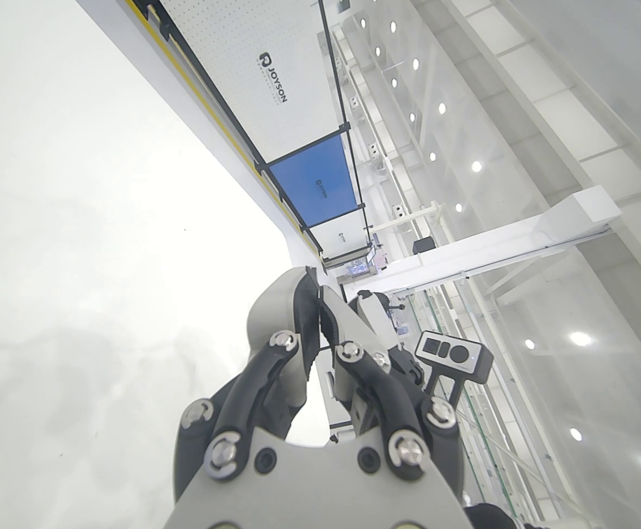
The surface at column 573, row 117 sits 9 feet from the camera.
The surface at column 477, row 47 sits 11 feet from the camera.
In camera coordinates, the surface at column 387, row 14 has a depth of 16 feet.
The camera is separated from the surface at column 478, row 51 by 11 feet.
The distance from the camera to the surface at column 441, row 229 is 16 feet.
Of the surface at column 376, row 216 and the surface at column 149, row 367, the camera is closer to the surface at column 149, row 367.
